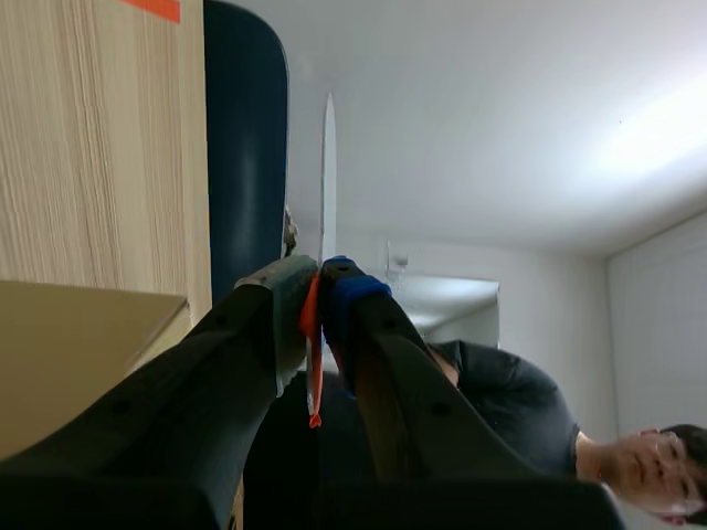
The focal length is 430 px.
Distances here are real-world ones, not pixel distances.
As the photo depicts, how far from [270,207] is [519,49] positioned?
95.5cm

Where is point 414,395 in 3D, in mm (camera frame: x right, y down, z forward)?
(9, 21, 69)

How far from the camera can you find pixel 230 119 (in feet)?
1.697

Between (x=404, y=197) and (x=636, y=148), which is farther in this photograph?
(x=404, y=197)

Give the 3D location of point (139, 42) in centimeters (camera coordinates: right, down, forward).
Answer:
(-17.0, -16.9, 32.9)

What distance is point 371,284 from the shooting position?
0.106 meters

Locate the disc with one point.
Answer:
(328,178)

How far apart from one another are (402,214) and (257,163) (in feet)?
5.765

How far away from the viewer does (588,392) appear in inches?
93.15

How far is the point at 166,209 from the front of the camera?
398mm

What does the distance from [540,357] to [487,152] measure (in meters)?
1.327

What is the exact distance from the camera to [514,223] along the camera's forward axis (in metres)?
2.250

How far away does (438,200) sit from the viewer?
2083 mm

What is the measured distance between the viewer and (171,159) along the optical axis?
40.0cm

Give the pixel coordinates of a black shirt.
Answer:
(497, 399)

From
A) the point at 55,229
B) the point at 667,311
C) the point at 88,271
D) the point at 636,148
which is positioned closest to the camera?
the point at 55,229

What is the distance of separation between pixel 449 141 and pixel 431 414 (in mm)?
1660

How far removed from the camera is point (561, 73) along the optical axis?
49.13 inches

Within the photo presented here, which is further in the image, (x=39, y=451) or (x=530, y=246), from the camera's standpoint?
(x=530, y=246)
